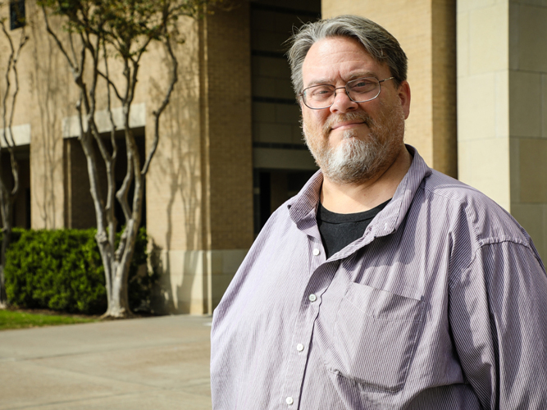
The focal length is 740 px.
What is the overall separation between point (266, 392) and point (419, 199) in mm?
735

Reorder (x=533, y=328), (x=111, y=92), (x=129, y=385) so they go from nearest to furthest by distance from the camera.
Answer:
(x=533, y=328), (x=129, y=385), (x=111, y=92)

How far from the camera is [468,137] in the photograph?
864 centimetres

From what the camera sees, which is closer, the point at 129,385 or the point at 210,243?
the point at 129,385

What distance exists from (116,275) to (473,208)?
11.6 m

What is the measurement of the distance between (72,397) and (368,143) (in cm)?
557

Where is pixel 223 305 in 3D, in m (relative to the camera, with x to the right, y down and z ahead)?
(-0.18, 0.36, 2.64)

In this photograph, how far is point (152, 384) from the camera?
24.3ft

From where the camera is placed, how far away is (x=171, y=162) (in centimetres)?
1348

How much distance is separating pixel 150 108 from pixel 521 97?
297 inches

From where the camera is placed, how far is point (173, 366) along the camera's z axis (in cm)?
832

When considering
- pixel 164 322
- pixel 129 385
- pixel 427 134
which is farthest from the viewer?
pixel 164 322

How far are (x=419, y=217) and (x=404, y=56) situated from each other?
623 millimetres

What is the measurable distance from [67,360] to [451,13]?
627cm

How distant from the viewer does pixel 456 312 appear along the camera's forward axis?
1.88 m

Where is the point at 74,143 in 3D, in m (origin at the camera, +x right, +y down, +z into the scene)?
(-4.30, -1.34, 15.98)

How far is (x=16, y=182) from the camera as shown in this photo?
15.3m

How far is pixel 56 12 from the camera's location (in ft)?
39.6

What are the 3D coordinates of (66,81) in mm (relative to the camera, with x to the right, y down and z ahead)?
(-4353, -2590, 15531)

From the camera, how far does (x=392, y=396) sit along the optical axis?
191cm

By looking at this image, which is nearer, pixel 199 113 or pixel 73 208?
pixel 199 113

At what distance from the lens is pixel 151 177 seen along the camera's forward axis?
45.5 feet
